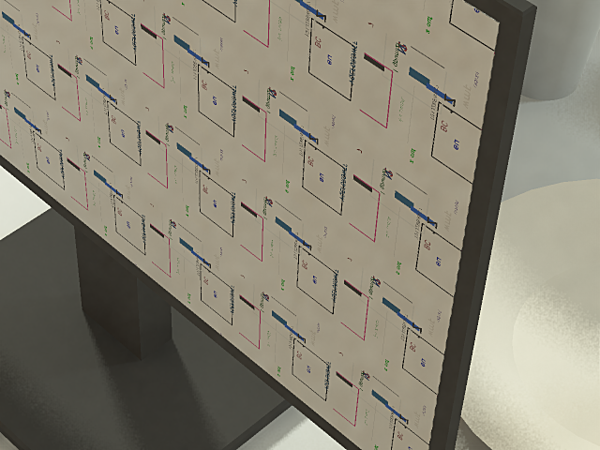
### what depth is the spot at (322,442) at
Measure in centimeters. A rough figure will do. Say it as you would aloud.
Ninety-three centimetres

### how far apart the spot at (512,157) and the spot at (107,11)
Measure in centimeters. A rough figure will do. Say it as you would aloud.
Forty-three centimetres

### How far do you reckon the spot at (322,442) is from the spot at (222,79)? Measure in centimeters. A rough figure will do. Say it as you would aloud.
Thirty centimetres

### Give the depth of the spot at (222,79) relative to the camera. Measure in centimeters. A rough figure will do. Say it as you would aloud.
Seventy-one centimetres

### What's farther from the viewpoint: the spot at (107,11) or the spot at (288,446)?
The spot at (288,446)

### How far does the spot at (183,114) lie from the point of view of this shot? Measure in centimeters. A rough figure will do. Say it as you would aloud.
Seventy-five centimetres

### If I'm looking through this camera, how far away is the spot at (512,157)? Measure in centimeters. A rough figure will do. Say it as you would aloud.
One hundred ten centimetres

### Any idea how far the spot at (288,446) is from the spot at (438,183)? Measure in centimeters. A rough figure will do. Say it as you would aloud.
Thirty-four centimetres

